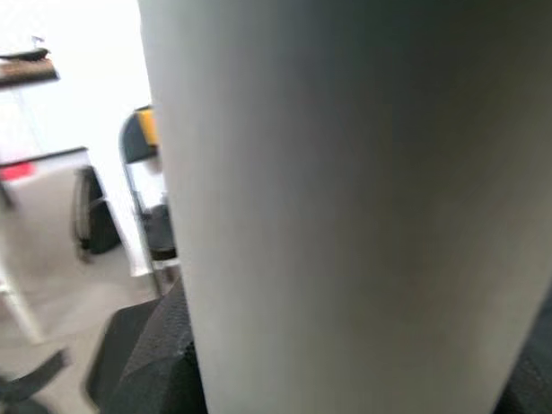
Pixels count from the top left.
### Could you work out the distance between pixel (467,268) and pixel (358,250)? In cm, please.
1.5 cm.

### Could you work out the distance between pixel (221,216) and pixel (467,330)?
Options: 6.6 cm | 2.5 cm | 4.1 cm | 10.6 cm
4.1 cm

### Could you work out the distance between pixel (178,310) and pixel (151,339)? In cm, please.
0.7 cm.

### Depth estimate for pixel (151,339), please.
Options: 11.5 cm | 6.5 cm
6.5 cm

